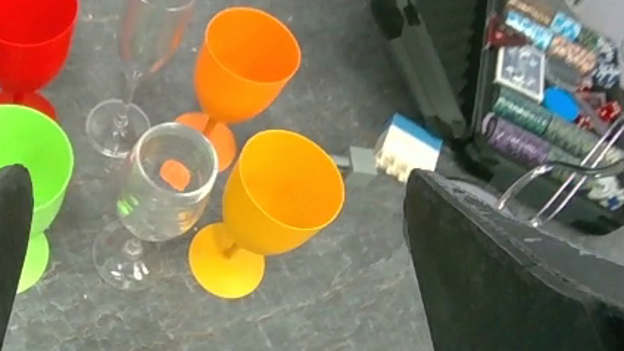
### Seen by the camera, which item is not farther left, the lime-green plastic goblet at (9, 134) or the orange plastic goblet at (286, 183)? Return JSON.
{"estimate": "the orange plastic goblet"}

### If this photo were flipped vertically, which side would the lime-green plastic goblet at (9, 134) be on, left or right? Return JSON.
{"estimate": "left"}

